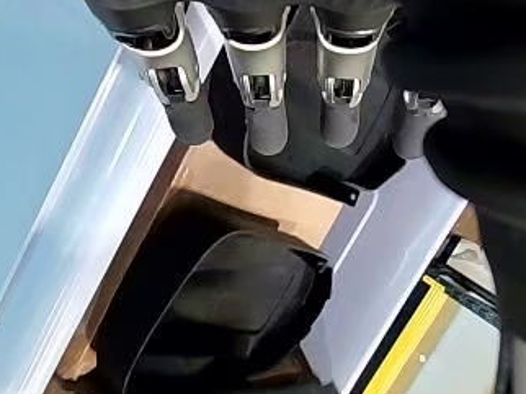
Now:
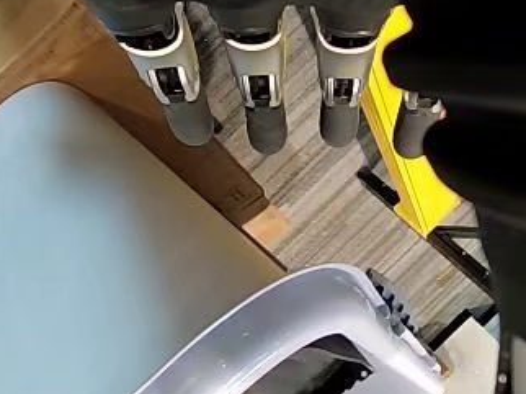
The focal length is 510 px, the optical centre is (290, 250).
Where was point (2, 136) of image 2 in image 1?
out of view
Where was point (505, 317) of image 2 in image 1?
on the gripper
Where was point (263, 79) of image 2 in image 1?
on the gripper
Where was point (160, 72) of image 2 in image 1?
on the gripper
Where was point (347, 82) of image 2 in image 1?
on the gripper
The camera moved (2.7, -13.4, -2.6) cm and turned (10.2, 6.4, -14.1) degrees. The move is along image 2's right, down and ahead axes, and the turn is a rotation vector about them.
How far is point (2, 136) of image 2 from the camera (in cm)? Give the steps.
Same point in image 1: out of view, so can't triangulate
Estimated depth ~ 41.5 cm
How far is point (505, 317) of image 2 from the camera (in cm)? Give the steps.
Same point in image 1: it moves with the camera, so can't triangulate
Estimated depth ~ 7.2 cm
